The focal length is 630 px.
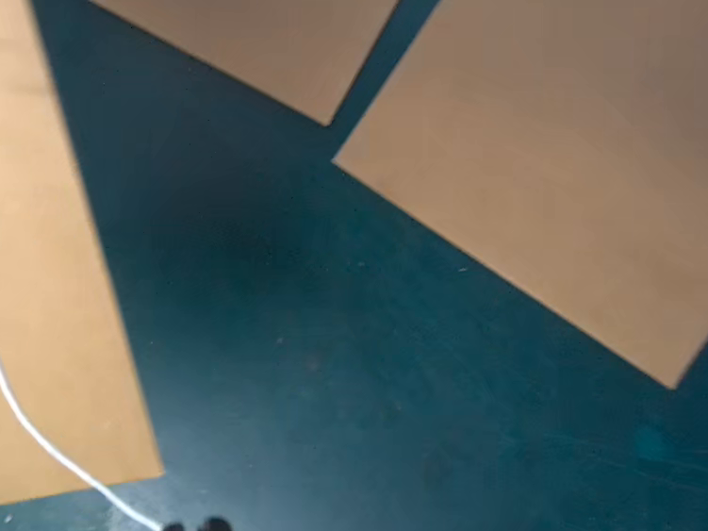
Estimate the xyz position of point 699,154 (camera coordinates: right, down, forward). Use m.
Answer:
(0.146, -0.048, 0.329)

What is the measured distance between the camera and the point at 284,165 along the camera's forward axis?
345 mm

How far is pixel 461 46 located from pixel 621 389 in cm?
16.5

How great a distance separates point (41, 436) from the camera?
18.5cm

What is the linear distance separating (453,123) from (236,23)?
132 millimetres

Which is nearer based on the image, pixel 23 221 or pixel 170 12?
pixel 23 221

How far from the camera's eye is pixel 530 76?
0.34 meters

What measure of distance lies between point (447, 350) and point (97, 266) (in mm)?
197

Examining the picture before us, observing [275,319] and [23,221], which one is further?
[275,319]

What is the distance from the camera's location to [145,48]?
0.36 m

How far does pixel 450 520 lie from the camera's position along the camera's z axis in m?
0.32

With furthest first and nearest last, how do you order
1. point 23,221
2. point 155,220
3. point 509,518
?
point 155,220, point 509,518, point 23,221

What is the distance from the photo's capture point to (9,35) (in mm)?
139

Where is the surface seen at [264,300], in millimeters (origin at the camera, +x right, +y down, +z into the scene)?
(-49, 16, 337)

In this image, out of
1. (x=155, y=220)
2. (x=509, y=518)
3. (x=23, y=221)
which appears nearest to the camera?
(x=23, y=221)

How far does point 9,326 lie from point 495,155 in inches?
9.60

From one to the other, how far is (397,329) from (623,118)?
137 millimetres

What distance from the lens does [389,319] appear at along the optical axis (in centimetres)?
33.2

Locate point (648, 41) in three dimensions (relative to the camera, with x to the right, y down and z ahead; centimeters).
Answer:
(13.1, -9.9, 33.6)

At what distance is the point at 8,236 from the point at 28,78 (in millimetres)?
42

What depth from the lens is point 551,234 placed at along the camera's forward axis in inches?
12.98

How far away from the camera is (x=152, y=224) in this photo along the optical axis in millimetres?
347
